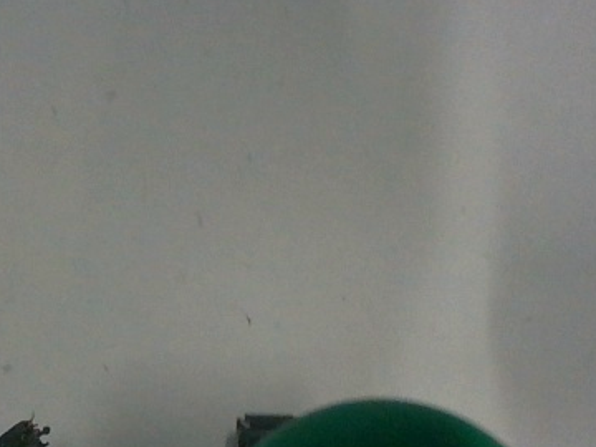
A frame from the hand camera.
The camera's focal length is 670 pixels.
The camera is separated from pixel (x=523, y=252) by 15.3 cm.
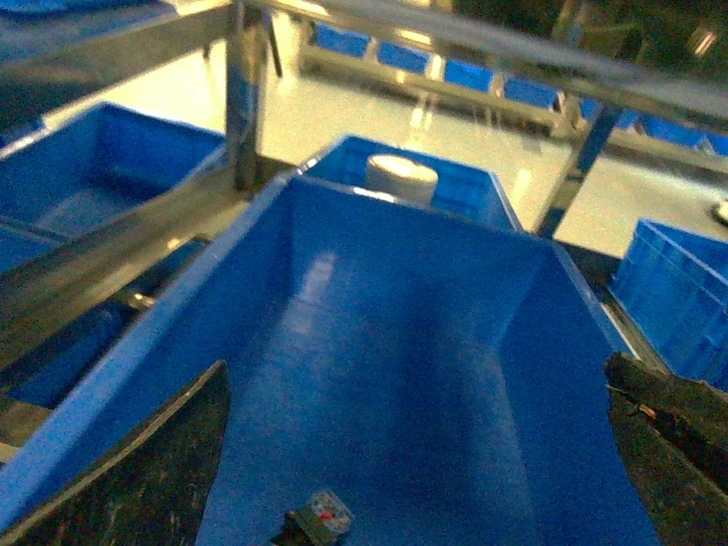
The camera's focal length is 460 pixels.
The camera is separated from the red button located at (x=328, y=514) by 33.9 cm.
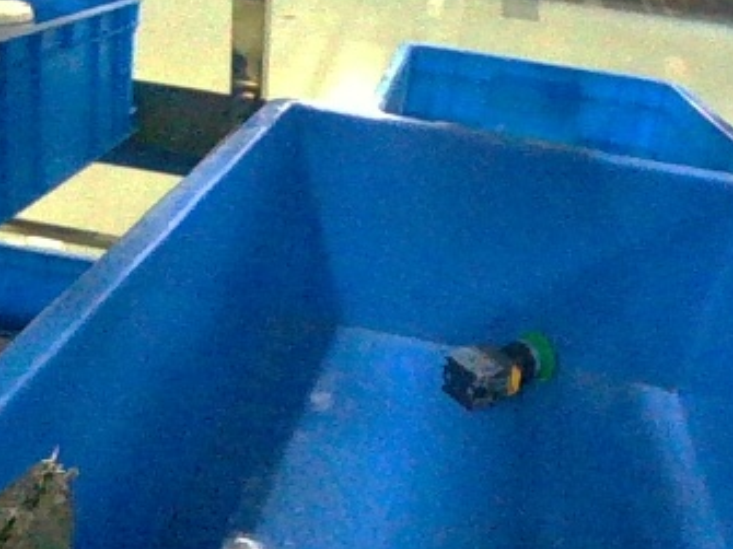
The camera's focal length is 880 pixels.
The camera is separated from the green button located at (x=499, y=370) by 60.2 cm.
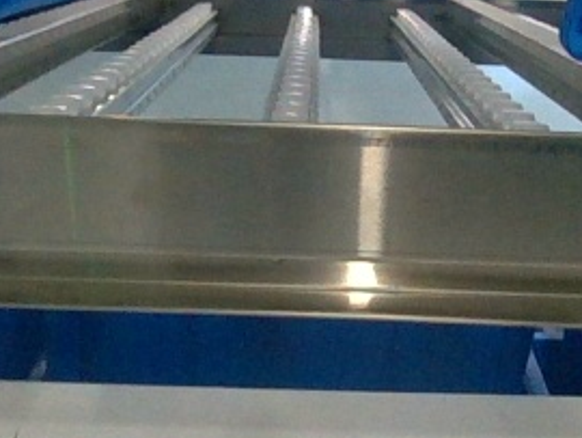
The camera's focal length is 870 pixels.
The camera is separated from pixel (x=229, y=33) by 134.2 cm.
